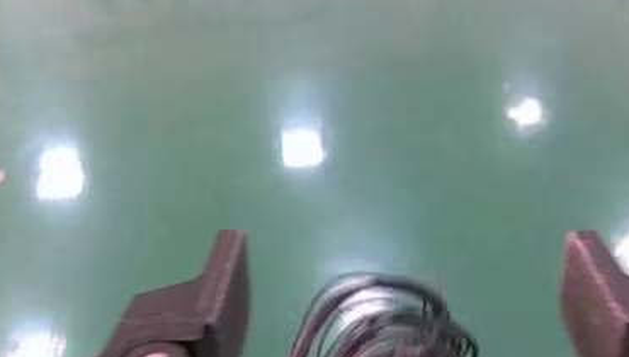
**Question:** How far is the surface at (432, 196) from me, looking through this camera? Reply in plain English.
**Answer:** The camera sees the surface at (432, 196) at a depth of 203.0 cm.

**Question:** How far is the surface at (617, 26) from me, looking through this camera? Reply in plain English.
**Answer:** The camera sees the surface at (617, 26) at a depth of 286.6 cm.

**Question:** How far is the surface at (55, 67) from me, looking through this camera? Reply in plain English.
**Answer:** The camera sees the surface at (55, 67) at a depth of 273.0 cm.

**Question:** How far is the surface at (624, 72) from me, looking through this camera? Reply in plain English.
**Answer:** The camera sees the surface at (624, 72) at a depth of 256.1 cm.

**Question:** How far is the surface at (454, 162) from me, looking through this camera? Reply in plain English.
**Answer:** The camera sees the surface at (454, 162) at a depth of 215.9 cm.

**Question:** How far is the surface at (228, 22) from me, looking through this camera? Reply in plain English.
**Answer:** The camera sees the surface at (228, 22) at a depth of 300.6 cm.

